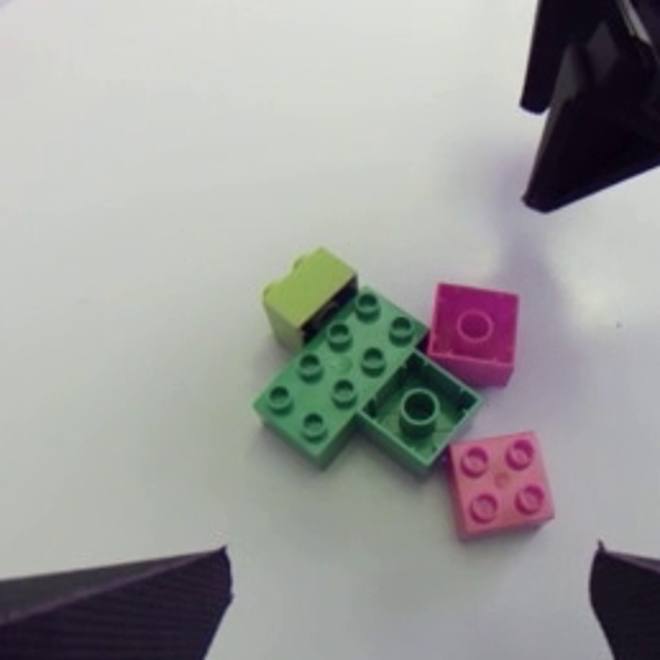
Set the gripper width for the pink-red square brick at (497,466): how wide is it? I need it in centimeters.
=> About 3.3cm across.
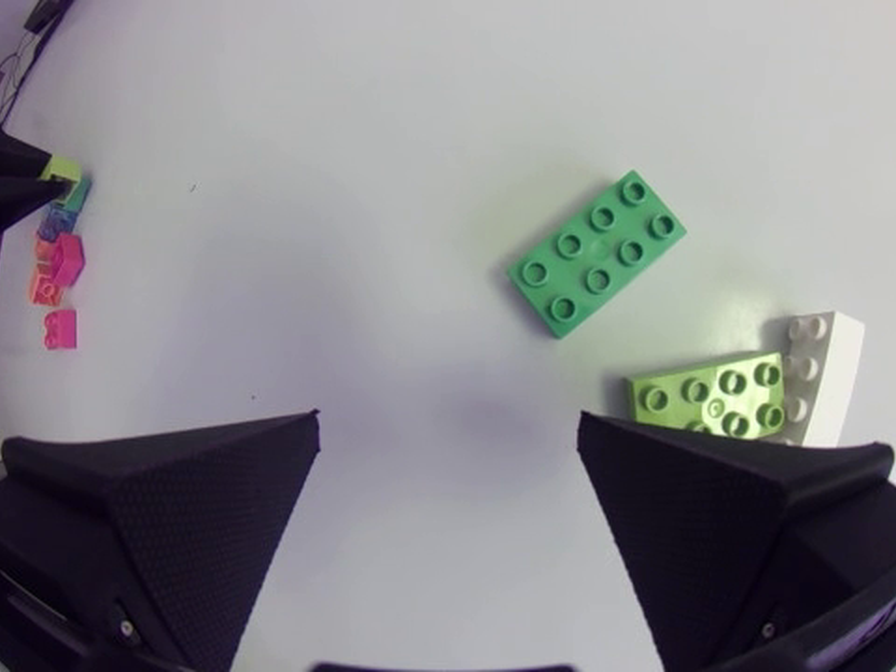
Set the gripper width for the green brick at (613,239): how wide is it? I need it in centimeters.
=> About 3.0cm across.
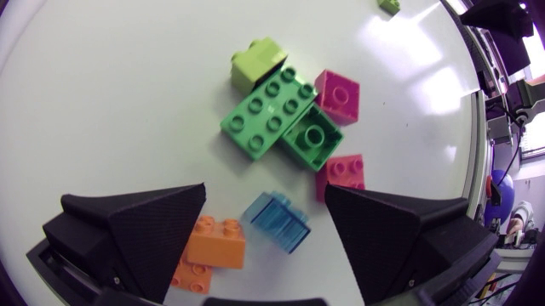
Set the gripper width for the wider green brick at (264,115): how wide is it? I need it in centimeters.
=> About 3.1cm across.
